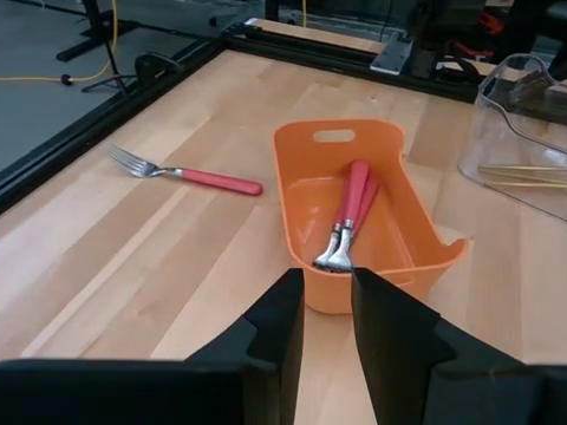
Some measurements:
- the orange tray at (364, 230) range from camera: 16.0 in
- more remote of point (2, 110) and point (252, 195): point (2, 110)
- point (429, 183) camera distance: 18.6 in
